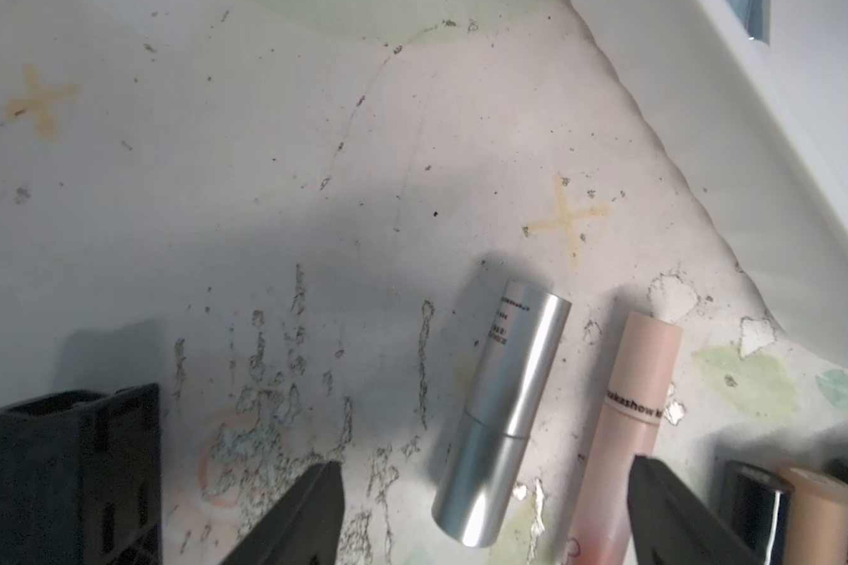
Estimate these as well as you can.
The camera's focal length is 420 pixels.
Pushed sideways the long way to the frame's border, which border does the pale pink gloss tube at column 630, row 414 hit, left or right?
left

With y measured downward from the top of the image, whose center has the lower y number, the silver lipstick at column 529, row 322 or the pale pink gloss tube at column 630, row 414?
the silver lipstick

